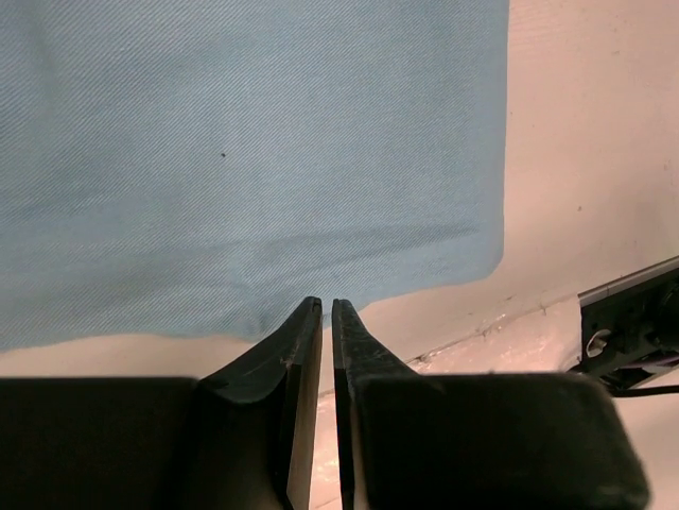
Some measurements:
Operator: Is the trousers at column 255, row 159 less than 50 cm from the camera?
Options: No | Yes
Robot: Yes
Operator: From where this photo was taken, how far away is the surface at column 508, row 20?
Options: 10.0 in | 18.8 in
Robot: 10.0 in
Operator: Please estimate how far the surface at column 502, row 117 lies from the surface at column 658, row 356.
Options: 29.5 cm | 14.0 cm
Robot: 29.5 cm
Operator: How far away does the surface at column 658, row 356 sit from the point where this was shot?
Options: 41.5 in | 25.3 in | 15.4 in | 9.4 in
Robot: 15.4 in
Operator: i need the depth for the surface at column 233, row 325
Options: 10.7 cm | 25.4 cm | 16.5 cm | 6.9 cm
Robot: 25.4 cm
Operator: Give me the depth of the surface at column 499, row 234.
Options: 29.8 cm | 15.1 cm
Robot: 29.8 cm
